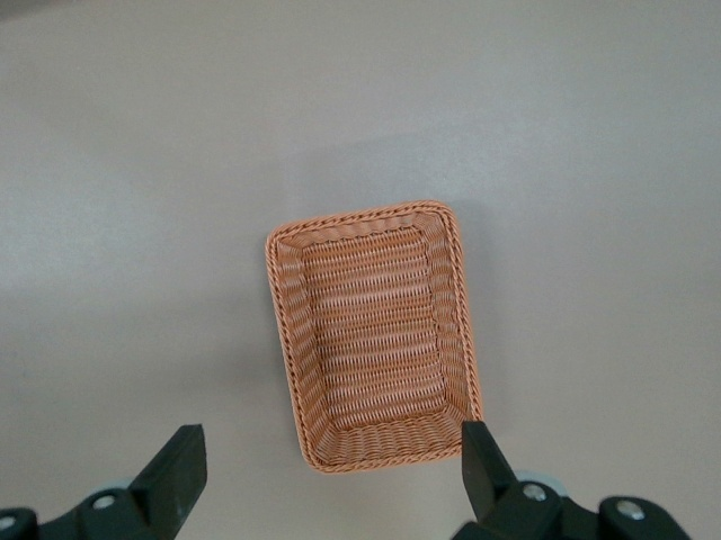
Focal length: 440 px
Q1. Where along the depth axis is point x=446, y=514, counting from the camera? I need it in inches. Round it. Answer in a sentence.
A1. Along the camera's viewing axis, point x=446, y=514 is 25 in out.

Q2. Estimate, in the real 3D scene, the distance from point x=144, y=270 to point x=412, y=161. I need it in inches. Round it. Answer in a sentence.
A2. Taking depth into account, point x=144, y=270 and point x=412, y=161 are 16 in apart.

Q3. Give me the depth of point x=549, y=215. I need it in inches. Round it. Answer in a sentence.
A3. From the viewpoint of this photo, point x=549, y=215 is 23 in away.

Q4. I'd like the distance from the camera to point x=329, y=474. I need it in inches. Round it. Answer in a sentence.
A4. Point x=329, y=474 has a depth from the camera of 23 in.

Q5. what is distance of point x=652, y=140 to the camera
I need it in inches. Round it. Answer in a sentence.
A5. The distance between the lens and point x=652, y=140 is 23 in.

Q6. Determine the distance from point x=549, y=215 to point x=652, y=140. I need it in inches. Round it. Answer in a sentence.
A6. The segment joining point x=549, y=215 and point x=652, y=140 has a length of 7 in.

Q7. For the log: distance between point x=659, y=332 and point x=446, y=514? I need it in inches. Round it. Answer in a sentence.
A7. The straight-line distance between point x=659, y=332 and point x=446, y=514 is 16 in.

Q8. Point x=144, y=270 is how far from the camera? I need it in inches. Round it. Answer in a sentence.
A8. Point x=144, y=270 lies at roughly 24 in from the camera.

